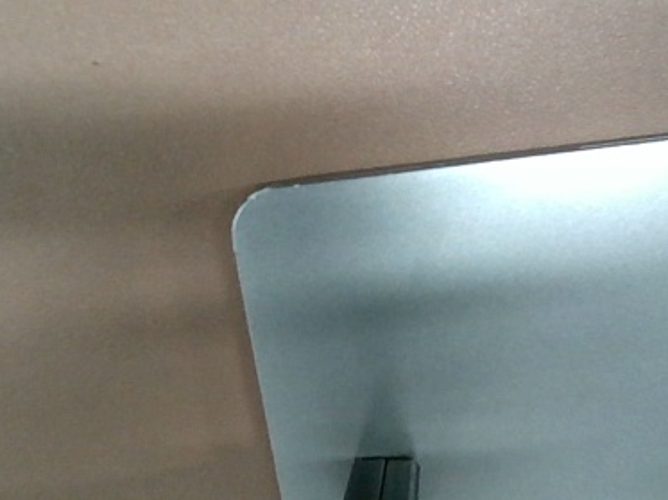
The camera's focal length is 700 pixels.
The camera is separated from pixel (310,172) by 15.0 cm.
The estimated depth of pixel (615,436) from the camera is 16.4 cm.
The depth at pixel (534,490) is 16.7 cm.
Measured from the camera, pixel (588,389) is 16.0 cm away.
